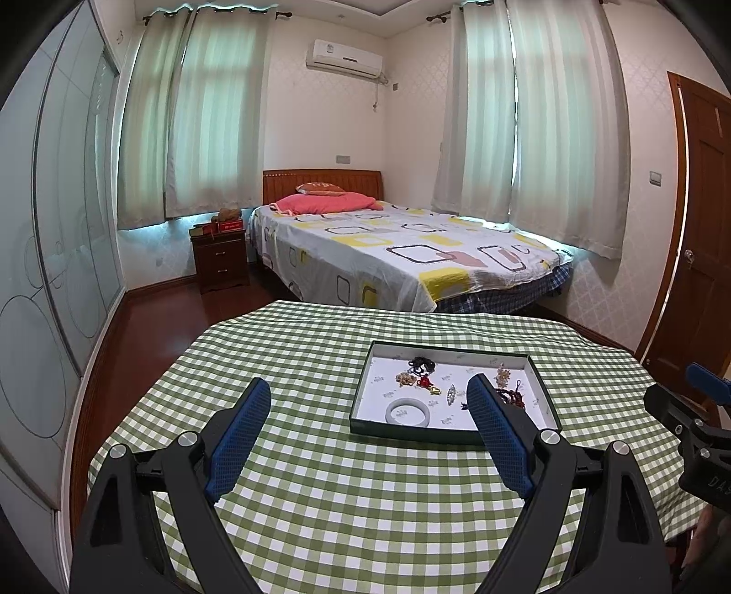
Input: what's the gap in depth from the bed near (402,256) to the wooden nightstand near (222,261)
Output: Along the optical axis, the wooden nightstand near (222,261) lies beyond the bed near (402,256) by 1.02 meters.
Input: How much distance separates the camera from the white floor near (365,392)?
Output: The white floor near (365,392) has a depth from the camera of 0.47 meters.
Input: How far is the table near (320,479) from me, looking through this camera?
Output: The table near (320,479) has a depth from the camera of 0.31 meters.
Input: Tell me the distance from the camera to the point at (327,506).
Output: Looking through the camera, the point at (327,506) is about 0.27 meters away.
